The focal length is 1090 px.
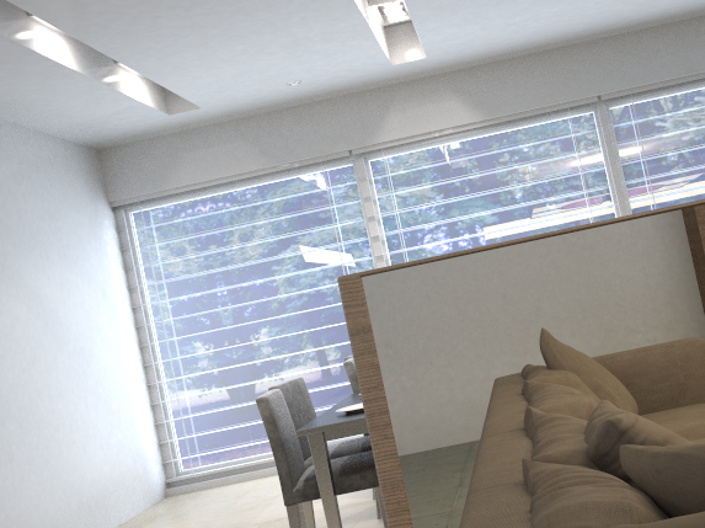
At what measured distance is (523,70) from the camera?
7.47m

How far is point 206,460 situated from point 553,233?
7.13 meters

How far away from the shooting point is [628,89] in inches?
291

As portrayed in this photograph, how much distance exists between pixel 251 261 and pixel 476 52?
2177 millimetres

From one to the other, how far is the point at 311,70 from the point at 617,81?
2167 mm

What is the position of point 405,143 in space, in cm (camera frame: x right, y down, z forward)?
(38, -85, 767)

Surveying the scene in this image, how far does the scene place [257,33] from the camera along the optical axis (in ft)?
18.6

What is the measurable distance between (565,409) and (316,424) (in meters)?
2.73

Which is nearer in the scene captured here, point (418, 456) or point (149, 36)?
point (418, 456)

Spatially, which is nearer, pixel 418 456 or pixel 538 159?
pixel 418 456

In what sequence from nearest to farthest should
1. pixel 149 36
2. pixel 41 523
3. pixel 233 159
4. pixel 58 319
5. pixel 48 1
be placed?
1. pixel 48 1
2. pixel 149 36
3. pixel 41 523
4. pixel 58 319
5. pixel 233 159

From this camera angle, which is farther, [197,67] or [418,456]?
[197,67]

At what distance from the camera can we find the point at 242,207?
792cm

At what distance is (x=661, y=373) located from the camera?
1042 mm

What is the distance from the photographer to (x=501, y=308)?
3.50 ft

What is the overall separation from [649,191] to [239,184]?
114 inches

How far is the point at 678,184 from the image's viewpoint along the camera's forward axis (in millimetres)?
7454

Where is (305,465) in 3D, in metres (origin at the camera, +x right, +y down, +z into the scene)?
(-0.18, 0.79, 4.32)

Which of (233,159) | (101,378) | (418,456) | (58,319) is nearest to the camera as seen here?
(418,456)

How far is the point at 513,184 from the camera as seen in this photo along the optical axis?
763 centimetres

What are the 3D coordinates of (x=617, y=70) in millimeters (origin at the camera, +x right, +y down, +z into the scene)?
(1826, -1336, 7372)

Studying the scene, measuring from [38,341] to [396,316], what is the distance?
5591mm

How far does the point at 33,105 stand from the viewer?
630 cm
